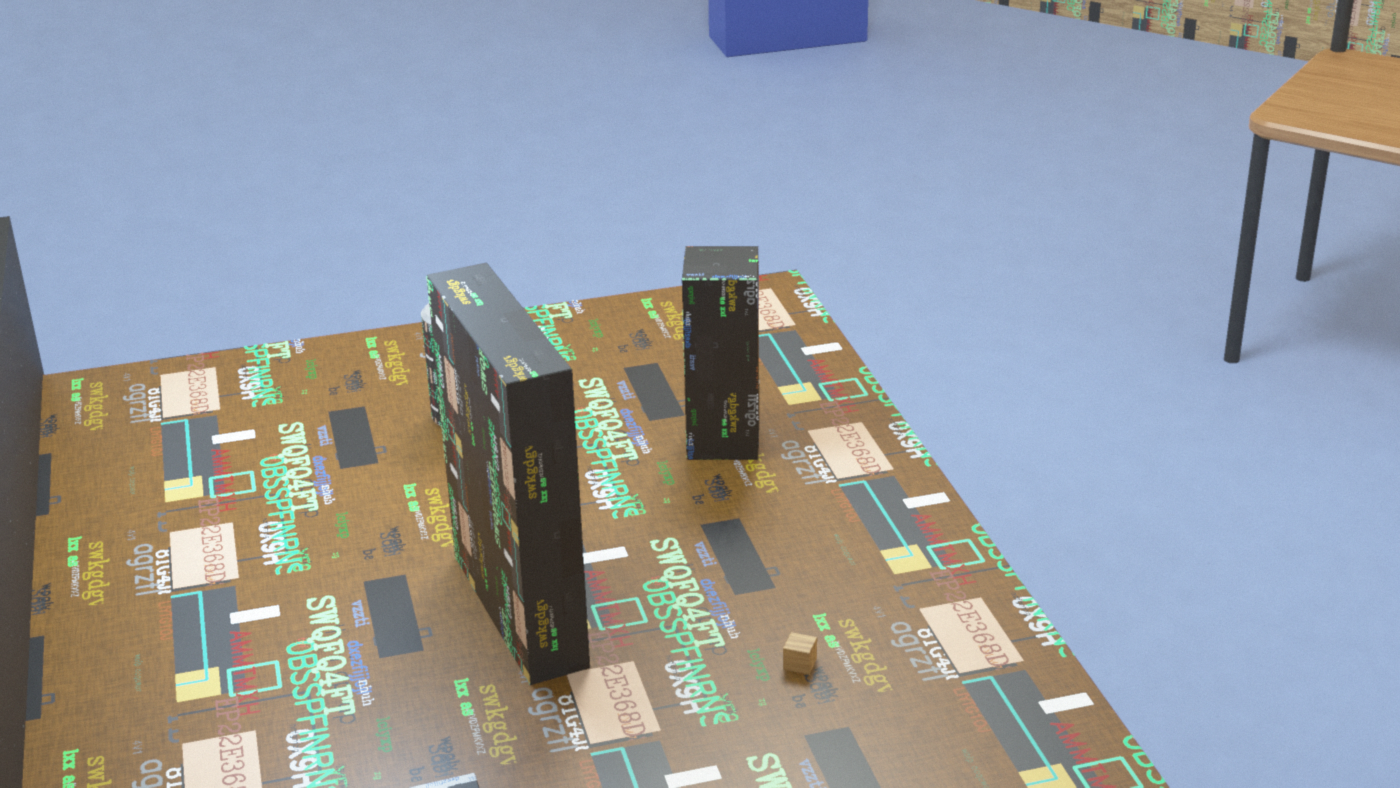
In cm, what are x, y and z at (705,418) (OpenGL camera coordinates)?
(0.5, -2.3, -181.2)

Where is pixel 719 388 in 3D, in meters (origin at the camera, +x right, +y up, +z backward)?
(0.018, 0.005, -1.795)

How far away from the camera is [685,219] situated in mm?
3979

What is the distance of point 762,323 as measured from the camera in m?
2.074

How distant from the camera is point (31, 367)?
1.915m

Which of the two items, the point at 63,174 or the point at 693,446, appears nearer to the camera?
the point at 693,446

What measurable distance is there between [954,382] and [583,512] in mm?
1707

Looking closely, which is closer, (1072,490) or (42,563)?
(42,563)

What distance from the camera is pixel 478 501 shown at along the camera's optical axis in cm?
156.8

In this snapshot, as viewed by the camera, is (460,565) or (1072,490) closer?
(460,565)

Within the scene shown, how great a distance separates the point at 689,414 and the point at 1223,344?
192.0 cm

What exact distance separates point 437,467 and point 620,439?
0.588 feet

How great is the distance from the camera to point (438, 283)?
1547mm

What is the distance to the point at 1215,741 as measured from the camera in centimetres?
253.4

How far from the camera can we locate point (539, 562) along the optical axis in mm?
1491

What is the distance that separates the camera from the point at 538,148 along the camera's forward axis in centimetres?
432.3

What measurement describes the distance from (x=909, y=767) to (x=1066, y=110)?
3.227 metres
